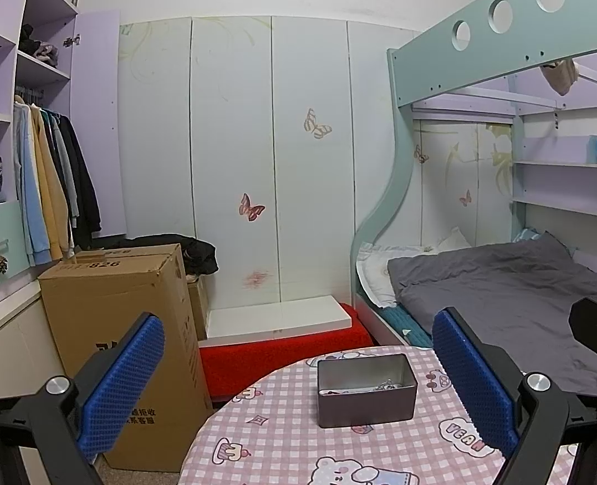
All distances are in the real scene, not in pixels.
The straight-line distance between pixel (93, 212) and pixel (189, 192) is 46 cm.
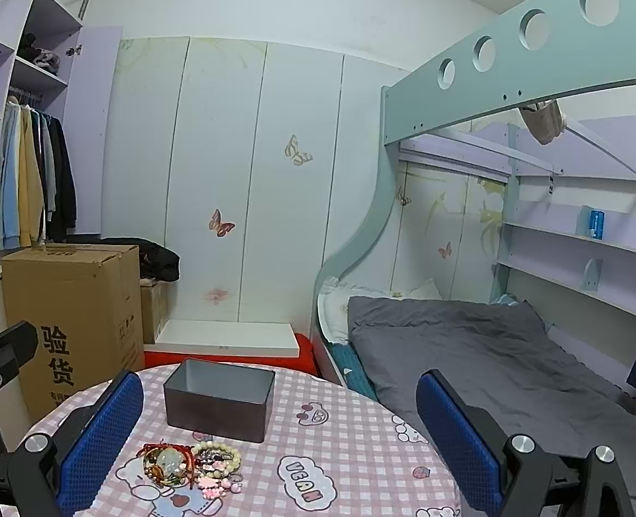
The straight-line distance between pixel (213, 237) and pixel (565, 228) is 177 cm.
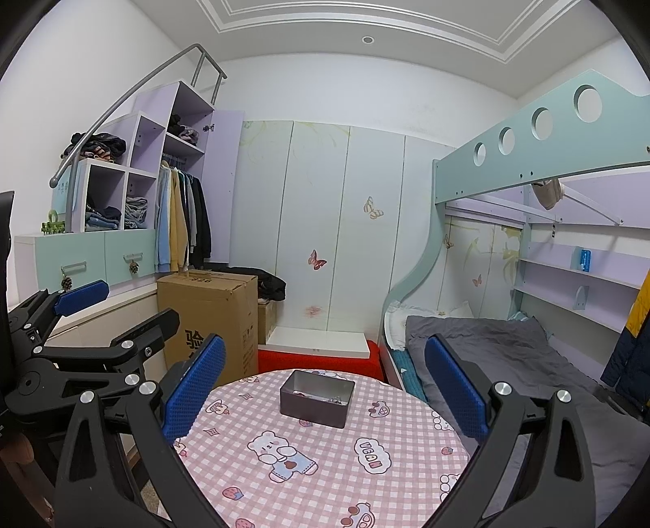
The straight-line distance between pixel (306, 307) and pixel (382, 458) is 139 cm.
